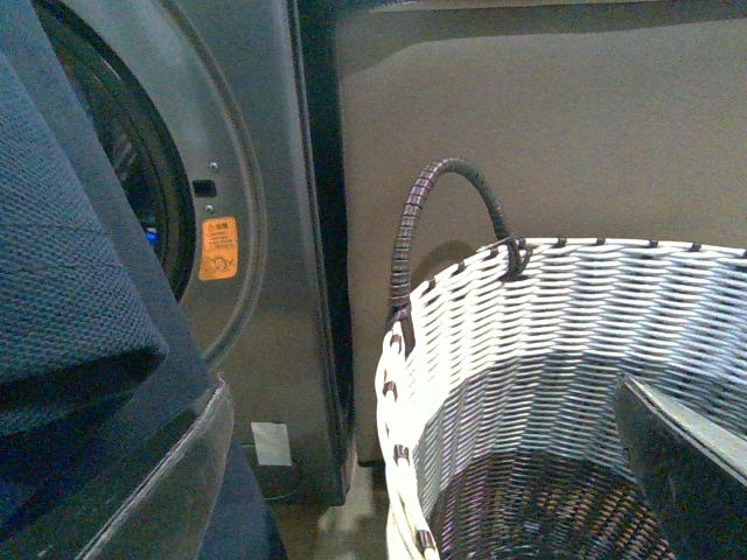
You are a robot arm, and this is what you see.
The lateral move that lines the hand up with the washing machine near (188,86) is 15 cm left.
Horizontally, the basket near (509,350) is offset from the gripper to the right.
